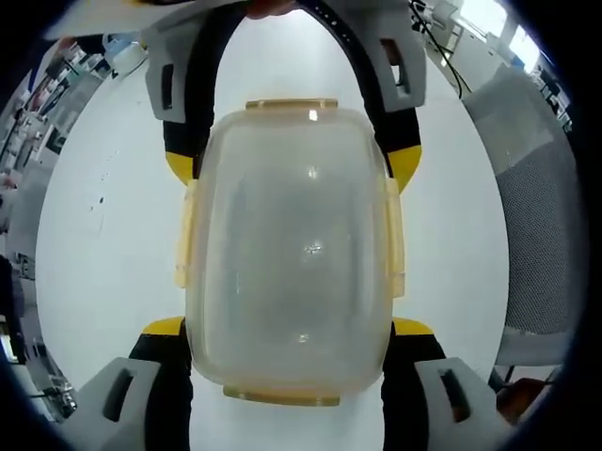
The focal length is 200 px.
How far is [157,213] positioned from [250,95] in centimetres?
18.2

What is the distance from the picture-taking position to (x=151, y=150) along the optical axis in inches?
8.03

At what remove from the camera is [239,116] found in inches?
4.90

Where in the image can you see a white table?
[94,235]

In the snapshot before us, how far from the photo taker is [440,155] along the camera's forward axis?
17.7 cm

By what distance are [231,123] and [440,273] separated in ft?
0.72

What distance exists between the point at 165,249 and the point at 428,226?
0.855ft

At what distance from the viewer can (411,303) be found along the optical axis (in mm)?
146

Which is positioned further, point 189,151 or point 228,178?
point 228,178

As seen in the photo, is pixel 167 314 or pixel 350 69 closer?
pixel 167 314

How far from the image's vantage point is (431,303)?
0.472 ft

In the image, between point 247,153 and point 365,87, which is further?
point 247,153

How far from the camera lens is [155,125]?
8.52 inches

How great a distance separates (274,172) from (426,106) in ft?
0.81

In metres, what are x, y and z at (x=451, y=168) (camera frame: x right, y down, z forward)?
(0.179, -0.068, 0.173)

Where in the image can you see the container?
[290, 254]

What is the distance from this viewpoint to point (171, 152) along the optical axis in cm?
9.7

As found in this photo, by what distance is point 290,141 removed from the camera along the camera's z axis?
12.4cm

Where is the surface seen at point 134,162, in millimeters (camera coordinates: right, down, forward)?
(-230, -93, 204)
